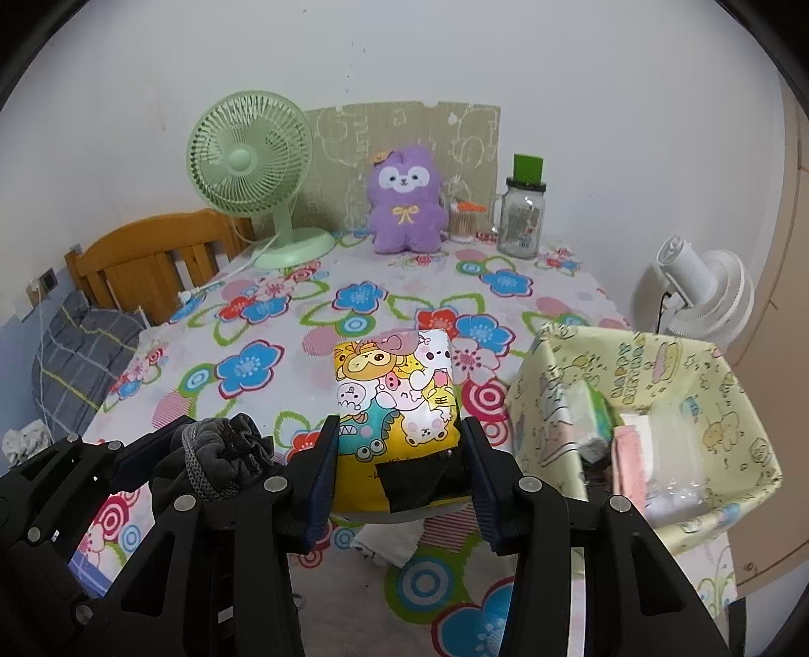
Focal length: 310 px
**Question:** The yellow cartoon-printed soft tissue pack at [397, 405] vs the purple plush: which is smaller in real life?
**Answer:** yellow cartoon-printed soft tissue pack

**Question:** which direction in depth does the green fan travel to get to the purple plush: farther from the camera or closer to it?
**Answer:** farther

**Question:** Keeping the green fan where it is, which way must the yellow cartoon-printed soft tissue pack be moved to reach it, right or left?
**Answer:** left

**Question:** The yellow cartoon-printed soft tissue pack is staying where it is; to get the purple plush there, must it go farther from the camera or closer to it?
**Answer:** closer

